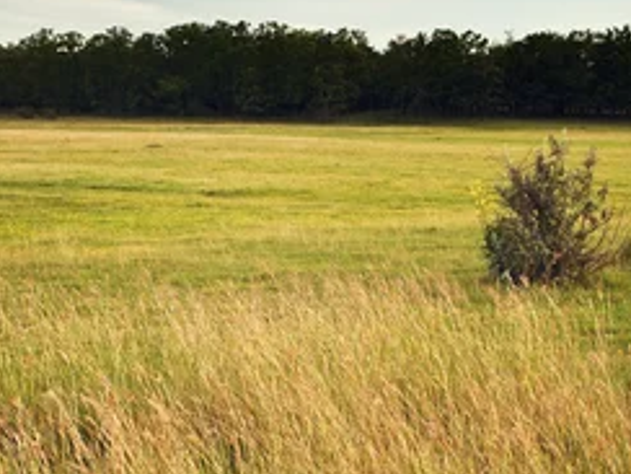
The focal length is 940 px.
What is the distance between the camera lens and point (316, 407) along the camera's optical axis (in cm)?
777

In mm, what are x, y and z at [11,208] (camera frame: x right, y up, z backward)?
(-11096, 1029, -33532)

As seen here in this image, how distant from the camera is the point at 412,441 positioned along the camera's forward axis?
7.59m

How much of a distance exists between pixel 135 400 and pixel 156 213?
24.1m

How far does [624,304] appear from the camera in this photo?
683 inches

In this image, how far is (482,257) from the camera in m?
23.5

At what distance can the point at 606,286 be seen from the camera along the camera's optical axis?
63.6ft

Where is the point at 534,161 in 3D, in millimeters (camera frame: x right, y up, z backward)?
(4786, 1642, -21020)

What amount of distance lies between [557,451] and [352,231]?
21.8m

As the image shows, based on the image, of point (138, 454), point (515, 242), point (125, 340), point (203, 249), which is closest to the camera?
point (138, 454)

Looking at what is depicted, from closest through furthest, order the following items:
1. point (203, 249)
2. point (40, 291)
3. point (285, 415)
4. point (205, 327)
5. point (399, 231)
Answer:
1. point (285, 415)
2. point (205, 327)
3. point (40, 291)
4. point (203, 249)
5. point (399, 231)

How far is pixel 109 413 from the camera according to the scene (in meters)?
7.46

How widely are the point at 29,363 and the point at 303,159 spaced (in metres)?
50.8

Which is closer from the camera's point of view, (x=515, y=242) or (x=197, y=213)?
(x=515, y=242)

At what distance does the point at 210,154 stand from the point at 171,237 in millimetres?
38112

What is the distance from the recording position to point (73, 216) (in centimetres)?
3186

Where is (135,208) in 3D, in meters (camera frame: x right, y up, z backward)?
(-6.78, 1.06, -34.88)

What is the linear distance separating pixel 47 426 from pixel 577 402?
4855 mm

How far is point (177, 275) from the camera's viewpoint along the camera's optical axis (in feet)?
64.8

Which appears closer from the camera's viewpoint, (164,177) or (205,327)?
(205,327)

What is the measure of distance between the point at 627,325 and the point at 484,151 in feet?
196

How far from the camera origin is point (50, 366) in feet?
33.8

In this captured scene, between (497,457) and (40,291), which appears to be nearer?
(497,457)
